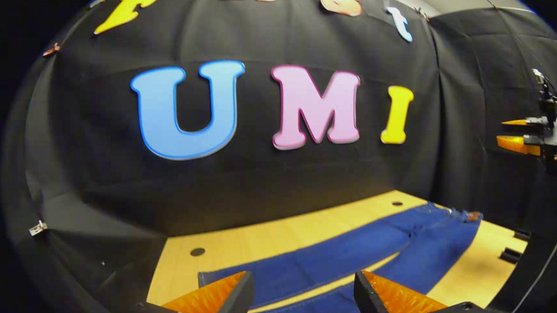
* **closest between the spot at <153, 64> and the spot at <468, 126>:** spot at <153, 64>
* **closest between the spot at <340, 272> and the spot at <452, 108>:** spot at <340, 272>
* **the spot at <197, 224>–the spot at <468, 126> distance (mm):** 1309
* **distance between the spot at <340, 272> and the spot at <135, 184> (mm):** 645
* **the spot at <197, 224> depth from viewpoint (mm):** 608
